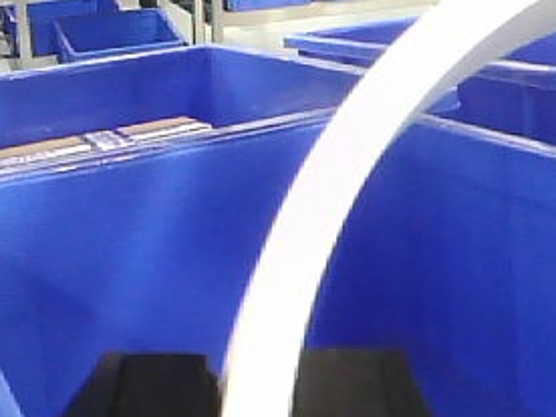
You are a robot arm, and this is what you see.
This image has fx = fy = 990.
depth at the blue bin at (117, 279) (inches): 24
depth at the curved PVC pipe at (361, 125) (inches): 4
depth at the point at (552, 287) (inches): 21
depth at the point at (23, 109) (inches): 42
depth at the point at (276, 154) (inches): 25
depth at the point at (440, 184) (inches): 24
